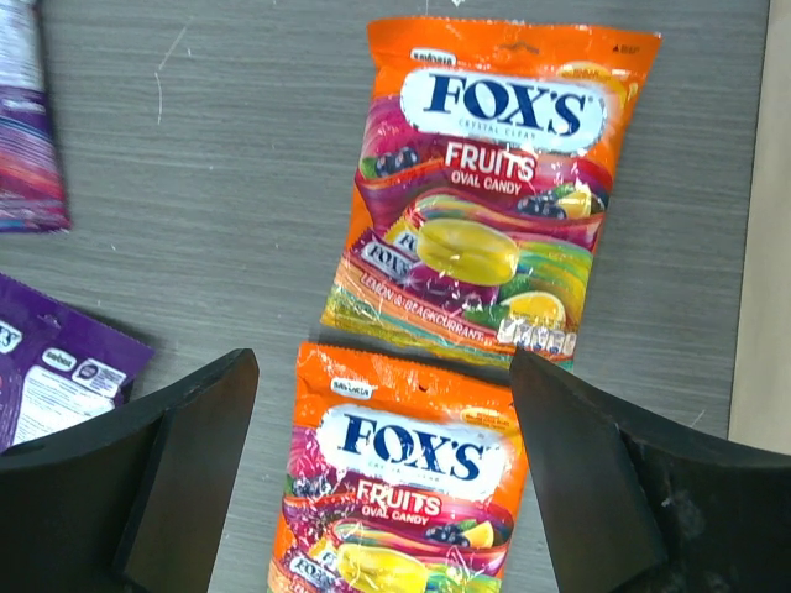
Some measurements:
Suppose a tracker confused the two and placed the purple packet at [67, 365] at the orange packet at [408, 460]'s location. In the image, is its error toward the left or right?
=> right
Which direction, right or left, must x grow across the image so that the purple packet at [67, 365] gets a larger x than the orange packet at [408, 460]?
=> left
